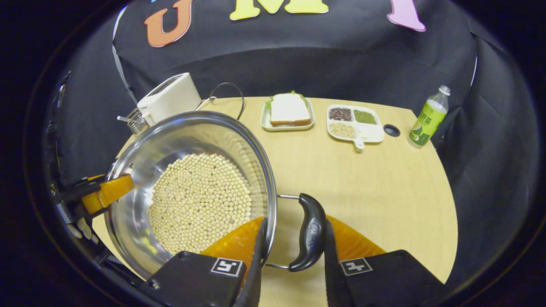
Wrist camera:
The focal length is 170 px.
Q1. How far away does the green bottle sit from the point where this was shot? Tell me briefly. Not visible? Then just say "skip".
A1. Depth: 27 cm.

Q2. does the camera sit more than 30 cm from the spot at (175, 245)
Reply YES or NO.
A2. NO

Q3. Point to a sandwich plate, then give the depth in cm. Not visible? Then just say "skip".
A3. (289, 111), 44 cm

